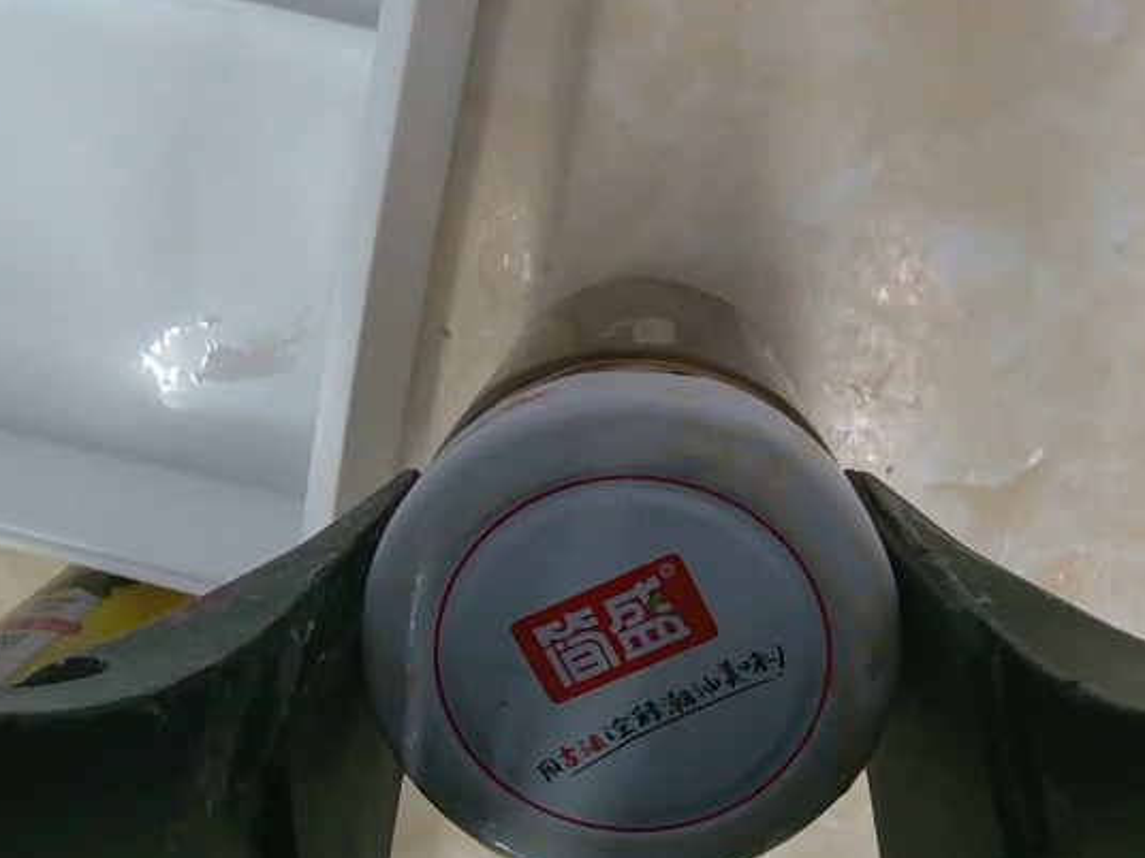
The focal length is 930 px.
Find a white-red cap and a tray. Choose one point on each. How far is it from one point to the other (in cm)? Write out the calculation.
White-red cap: pixel (626, 664), depth ~ 9.9 cm
Tray: pixel (84, 229), depth ~ 19.6 cm
Gap across the image ~ 13.5 cm
Depth gap = 19.6 - 9.9 = 9.7 cm
Distance = sqrt(gap across the image**2 + depth gap**2) = sqrt(13.5**2 + 9.7**2) = 16.6 cm
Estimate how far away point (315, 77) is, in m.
0.187
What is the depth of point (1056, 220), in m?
0.192
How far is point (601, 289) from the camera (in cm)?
19.3
